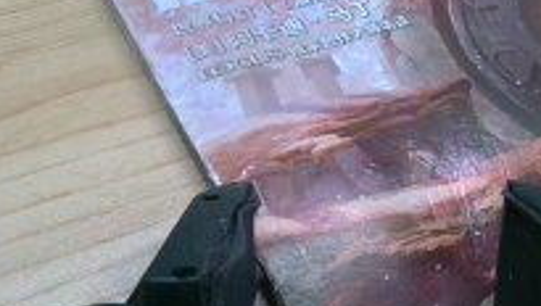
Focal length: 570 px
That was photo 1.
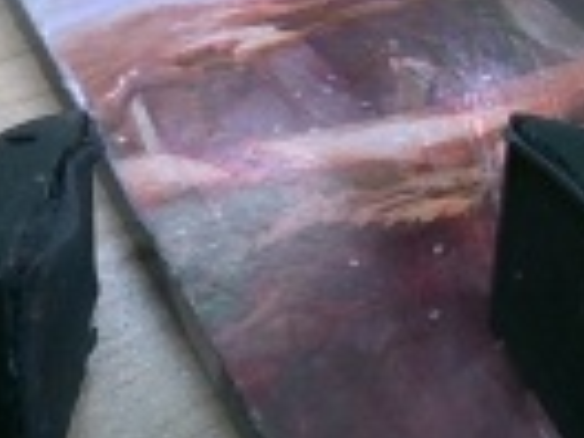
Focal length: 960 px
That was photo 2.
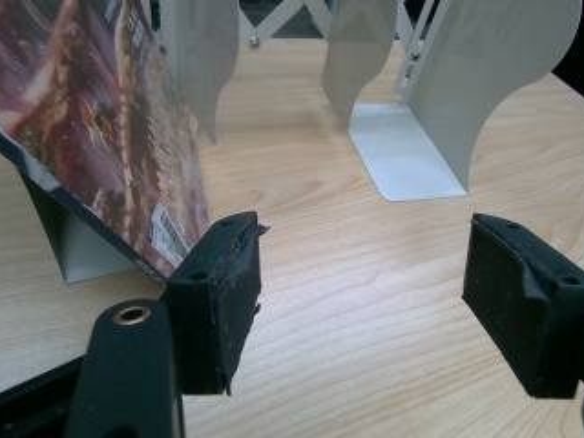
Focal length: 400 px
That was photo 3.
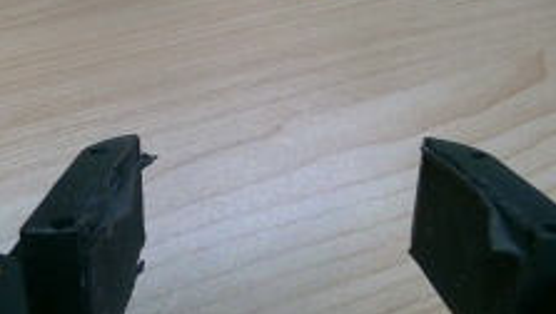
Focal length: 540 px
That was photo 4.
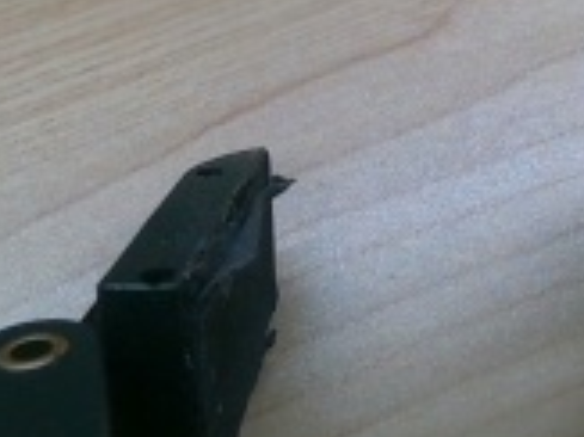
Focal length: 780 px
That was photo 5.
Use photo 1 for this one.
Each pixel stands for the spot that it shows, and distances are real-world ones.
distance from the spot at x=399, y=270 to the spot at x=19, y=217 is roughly 3.0 inches
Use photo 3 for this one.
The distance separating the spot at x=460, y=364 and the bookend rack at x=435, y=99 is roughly 9.7 inches.
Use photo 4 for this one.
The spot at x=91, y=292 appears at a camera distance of 2.8 inches.
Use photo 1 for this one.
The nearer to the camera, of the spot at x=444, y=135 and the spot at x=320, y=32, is the spot at x=444, y=135.
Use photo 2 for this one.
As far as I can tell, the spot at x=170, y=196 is 4.4 inches from the camera.
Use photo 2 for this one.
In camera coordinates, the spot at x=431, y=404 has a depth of 4.1 inches.
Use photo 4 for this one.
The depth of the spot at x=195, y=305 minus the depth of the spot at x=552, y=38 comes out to -4.3 inches.
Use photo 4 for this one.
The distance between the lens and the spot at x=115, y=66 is 7.3 inches.
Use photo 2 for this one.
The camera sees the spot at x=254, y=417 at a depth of 4.0 inches.
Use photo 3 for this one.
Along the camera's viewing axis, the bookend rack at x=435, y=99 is 14.6 inches out.
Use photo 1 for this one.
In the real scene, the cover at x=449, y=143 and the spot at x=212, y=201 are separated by 2.5 inches, point to point.
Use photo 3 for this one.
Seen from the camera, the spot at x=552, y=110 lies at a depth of 18.8 inches.
